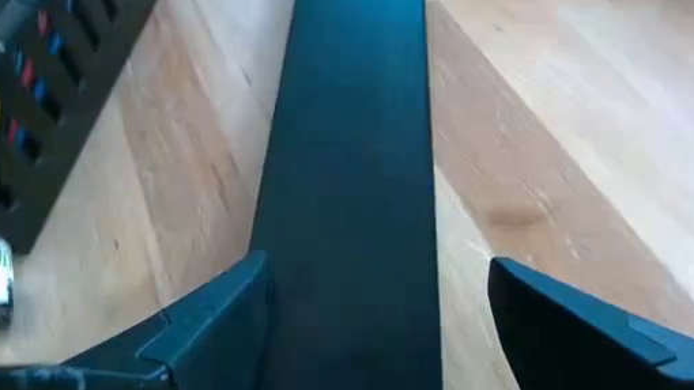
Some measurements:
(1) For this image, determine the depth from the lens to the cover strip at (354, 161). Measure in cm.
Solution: 12.5cm, roughly.
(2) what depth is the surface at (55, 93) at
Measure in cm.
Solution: The camera is 12.1cm from the surface at (55, 93).
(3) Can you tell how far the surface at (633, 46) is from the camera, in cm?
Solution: The surface at (633, 46) sits about 17.7cm away.
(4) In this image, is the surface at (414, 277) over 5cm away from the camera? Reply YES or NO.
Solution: YES
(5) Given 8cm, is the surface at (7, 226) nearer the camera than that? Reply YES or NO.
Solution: NO
